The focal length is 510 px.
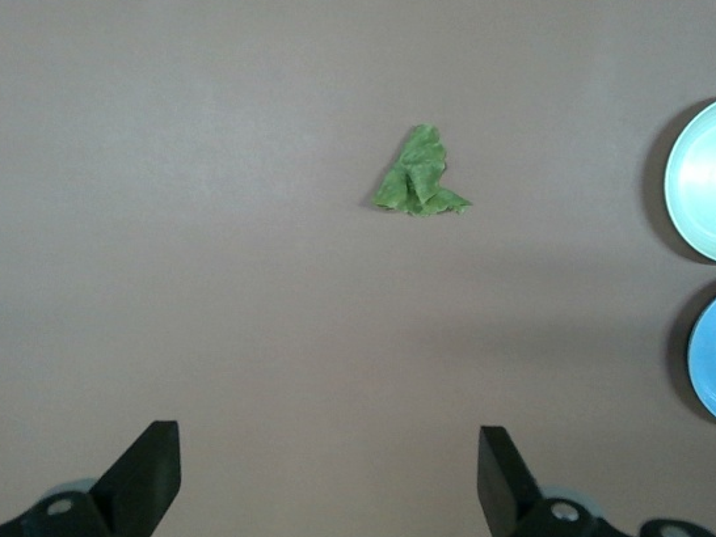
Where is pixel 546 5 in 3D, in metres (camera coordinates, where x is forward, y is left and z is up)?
(0.572, -0.216, 0.302)

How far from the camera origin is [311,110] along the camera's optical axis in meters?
0.596

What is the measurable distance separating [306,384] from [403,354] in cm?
12.6

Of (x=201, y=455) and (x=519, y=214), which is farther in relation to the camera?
(x=201, y=455)

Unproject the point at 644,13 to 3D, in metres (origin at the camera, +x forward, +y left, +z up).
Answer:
(0.569, -0.328, 0.292)

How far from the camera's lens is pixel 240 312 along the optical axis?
62.7 cm

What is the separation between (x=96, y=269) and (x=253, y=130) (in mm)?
260

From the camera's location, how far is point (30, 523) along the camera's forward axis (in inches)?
4.02

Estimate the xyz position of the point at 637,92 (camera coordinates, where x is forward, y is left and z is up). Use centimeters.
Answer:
(58.0, -32.5, 20.5)

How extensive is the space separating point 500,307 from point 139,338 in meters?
0.447

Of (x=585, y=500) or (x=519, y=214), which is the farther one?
(x=585, y=500)

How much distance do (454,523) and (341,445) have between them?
176 mm

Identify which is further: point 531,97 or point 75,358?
point 75,358

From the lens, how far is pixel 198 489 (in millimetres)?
656

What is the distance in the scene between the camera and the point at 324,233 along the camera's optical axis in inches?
24.13

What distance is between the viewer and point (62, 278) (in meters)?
0.630

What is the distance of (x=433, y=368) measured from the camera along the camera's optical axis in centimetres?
62.8

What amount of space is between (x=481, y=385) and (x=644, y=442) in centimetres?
21.7

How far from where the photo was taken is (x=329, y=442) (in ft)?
2.109

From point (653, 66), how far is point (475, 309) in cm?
35.0

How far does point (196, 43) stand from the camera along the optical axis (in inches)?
23.25
